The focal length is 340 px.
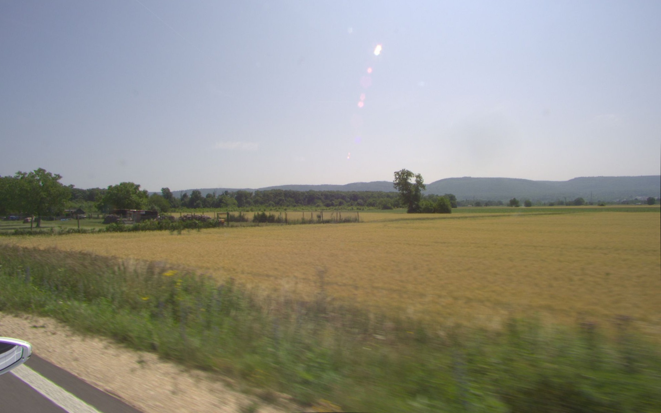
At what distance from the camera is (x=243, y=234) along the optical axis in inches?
1084

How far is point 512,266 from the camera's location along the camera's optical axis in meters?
11.1

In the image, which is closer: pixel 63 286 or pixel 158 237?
pixel 63 286

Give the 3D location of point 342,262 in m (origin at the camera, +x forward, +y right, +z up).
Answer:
(12.64, 0.43, -1.78)

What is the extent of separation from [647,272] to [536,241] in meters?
9.69

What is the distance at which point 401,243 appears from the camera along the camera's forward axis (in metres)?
19.3

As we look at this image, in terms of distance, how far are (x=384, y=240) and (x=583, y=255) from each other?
35.8 ft

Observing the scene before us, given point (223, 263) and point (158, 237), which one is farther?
point (158, 237)

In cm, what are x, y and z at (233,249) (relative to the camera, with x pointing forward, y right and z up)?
(1702, -491, -176)

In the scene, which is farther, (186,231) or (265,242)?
(186,231)

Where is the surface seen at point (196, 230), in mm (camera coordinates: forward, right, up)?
(32506, -12923, -1607)

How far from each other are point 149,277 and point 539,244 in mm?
18817

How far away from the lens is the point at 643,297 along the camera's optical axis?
7.45 metres

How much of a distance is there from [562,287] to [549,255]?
587 centimetres

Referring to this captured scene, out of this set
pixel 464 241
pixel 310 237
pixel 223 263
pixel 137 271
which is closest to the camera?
pixel 137 271

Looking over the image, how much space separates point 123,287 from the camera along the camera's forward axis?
663 cm

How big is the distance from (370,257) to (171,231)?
2480cm

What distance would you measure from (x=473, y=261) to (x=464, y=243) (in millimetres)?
6306

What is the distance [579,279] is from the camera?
30.6 ft

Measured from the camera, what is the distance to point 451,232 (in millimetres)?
26537

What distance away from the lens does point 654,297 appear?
7.40 metres

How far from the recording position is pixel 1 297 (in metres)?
5.83

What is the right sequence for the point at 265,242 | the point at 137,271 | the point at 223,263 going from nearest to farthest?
the point at 137,271, the point at 223,263, the point at 265,242
